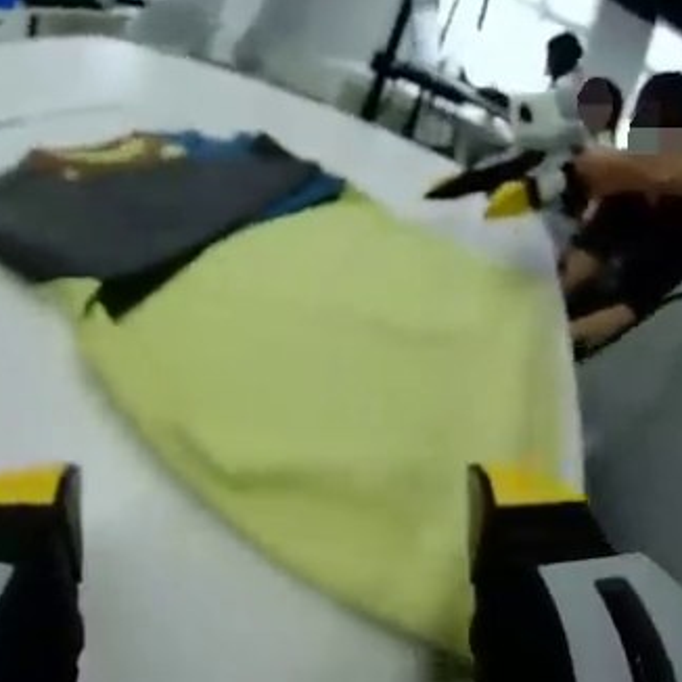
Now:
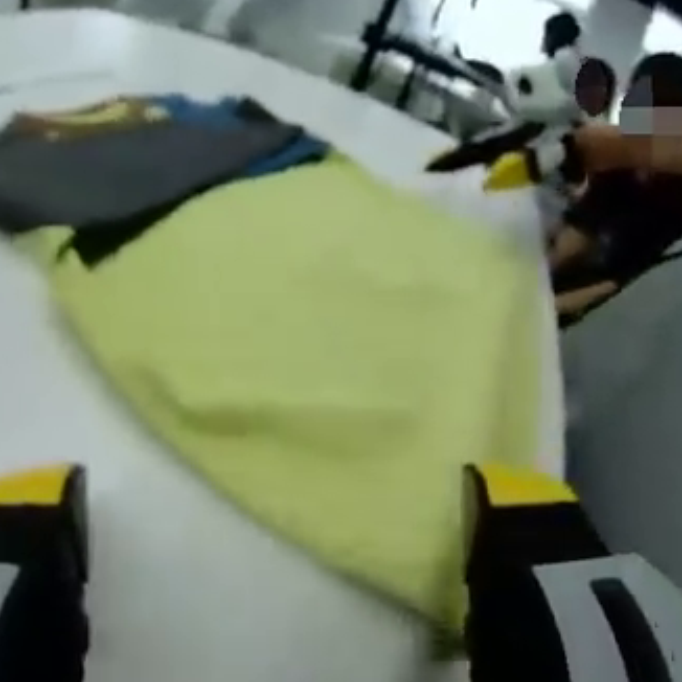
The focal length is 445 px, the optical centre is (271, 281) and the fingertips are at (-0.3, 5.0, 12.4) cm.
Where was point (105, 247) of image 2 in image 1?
[131, 299]
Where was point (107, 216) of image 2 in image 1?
[131, 265]
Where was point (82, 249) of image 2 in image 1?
[108, 302]
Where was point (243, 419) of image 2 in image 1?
[273, 475]
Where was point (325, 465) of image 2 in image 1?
[350, 515]
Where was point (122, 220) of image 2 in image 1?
[146, 269]
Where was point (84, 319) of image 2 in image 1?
[113, 374]
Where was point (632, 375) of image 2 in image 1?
[649, 402]
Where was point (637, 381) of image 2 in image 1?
[654, 409]
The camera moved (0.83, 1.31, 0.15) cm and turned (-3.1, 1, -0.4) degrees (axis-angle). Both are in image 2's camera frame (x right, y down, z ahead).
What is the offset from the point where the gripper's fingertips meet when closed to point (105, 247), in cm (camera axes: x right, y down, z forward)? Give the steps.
Match in image 1: (131, 299)
Lens distortion: too large to triangulate
Depth by eye ≈ 21.6 cm
Right of the camera ≈ -8.5 cm
Down from the camera ≈ -1.7 cm
Offset = (right, down, depth) − fingertips = (-8.5, -1.7, 21.6) − (-0.3, 5.0, 12.4) = (-8.2, -6.7, 9.2) cm
Between the fingers? no
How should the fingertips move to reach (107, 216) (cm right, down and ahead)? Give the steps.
Match in image 1: (131, 265)
Lens distortion: too large to triangulate
Depth by eye ≈ 21.8 cm
Right of the camera ≈ -8.5 cm
Down from the camera ≈ -3.3 cm
Offset = (right, down, depth) − fingertips = (-8.5, -3.3, 21.8) − (-0.3, 5.0, 12.4) = (-8.2, -8.3, 9.4) cm
Between the fingers? no
